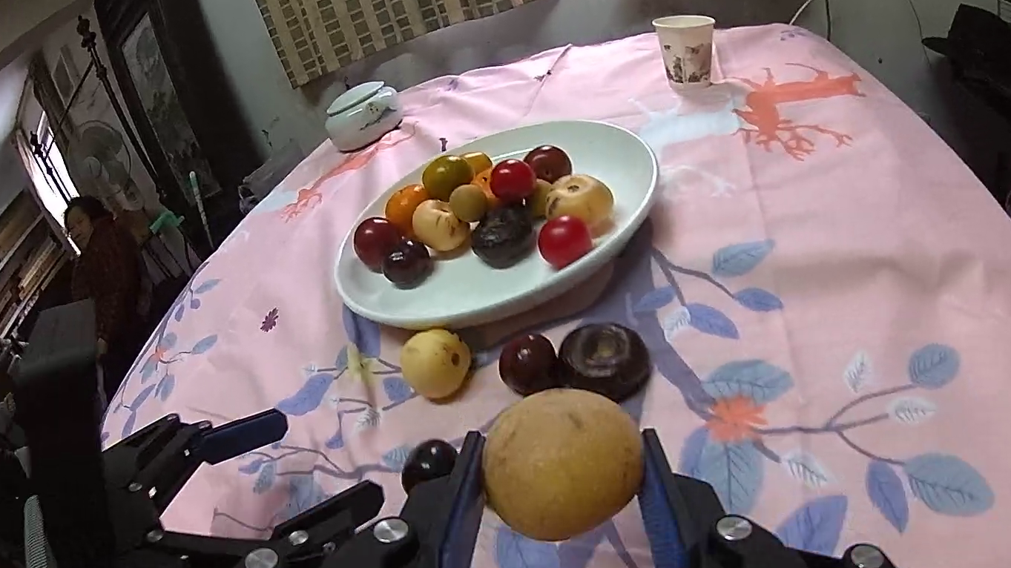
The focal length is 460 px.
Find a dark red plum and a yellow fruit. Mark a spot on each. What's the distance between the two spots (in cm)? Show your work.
Dark red plum: at (528, 365), depth ≈ 22.3 cm
Yellow fruit: at (435, 363), depth ≈ 23.1 cm
Gap in the image plane ≈ 4.9 cm
Depth gap = 23.1 - 22.3 = 0.8 cm
Straight-line distance = √(gap in the image plane² + depth gap²) = √(4.9² + 0.8²) = 5.0 cm
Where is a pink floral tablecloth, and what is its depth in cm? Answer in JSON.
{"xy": [905, 230], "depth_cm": 22.5}
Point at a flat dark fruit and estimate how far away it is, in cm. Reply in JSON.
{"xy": [604, 361], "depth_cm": 21.5}
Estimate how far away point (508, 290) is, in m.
0.290
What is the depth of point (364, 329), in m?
0.310
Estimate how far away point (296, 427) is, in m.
0.258
